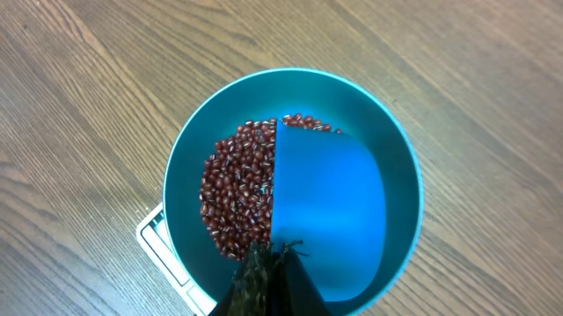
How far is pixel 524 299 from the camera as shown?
259 millimetres

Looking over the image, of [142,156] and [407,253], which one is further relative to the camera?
[142,156]

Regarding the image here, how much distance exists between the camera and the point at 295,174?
0.114m

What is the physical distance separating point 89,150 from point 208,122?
18.1cm

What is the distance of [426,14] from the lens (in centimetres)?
29.1

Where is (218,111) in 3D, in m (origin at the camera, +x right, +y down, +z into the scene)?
(-0.044, -0.033, 0.208)

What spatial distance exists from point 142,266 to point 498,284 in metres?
0.343

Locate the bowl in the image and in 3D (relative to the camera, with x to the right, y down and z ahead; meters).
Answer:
(186,167), at (-0.068, 0.008, 0.208)

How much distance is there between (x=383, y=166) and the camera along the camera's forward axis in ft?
0.680

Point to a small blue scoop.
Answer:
(330, 211)

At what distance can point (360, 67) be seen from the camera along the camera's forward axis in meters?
0.291

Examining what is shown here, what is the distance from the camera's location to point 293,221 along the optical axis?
0.353ft

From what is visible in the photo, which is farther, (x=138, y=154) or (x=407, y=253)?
(x=138, y=154)

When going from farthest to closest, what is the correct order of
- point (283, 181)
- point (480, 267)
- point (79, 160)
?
point (79, 160)
point (480, 267)
point (283, 181)

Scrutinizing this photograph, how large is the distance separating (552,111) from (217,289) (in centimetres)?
34.3

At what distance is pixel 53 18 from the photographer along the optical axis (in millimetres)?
324

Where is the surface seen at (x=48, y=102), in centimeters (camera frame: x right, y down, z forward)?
(-25.6, -6.1, 31.4)

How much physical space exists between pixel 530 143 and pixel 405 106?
0.401 feet

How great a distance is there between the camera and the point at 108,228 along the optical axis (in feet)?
0.970
